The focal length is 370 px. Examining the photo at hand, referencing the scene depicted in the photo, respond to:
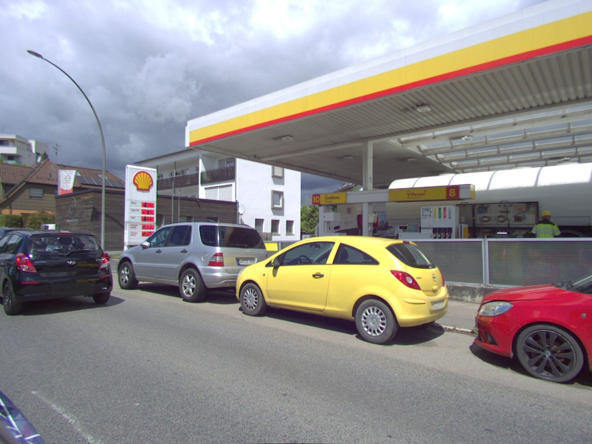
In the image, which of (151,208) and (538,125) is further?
(151,208)

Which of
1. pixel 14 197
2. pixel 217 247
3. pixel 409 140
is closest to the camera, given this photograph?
pixel 217 247

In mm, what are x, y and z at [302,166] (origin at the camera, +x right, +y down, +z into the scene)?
(345, -2972, 20327)

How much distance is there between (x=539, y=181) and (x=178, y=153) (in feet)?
101

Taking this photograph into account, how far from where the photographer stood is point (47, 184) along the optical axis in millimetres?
39277

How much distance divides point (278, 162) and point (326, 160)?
8.08 ft

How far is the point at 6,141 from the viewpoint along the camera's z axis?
7670 cm

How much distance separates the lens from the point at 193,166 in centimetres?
3737

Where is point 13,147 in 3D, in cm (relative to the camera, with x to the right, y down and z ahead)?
(-5905, -1519, 7697)

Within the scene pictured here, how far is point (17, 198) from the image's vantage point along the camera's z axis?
37.3m

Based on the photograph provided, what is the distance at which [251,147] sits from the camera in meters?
16.1

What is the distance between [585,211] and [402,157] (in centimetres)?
814

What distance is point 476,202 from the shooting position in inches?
522

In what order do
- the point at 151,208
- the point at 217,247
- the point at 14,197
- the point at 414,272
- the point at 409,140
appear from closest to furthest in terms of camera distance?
the point at 414,272
the point at 217,247
the point at 409,140
the point at 151,208
the point at 14,197

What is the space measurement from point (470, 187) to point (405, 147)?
4.67 m

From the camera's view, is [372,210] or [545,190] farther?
[372,210]

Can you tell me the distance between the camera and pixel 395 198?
13469mm

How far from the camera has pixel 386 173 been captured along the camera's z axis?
880 inches

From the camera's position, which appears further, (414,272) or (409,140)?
(409,140)

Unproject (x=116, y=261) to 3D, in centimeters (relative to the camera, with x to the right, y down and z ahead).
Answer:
(-328, 70, 673)

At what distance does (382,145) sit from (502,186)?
4.88m

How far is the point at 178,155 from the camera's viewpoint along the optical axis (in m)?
36.3

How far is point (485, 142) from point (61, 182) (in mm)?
35125
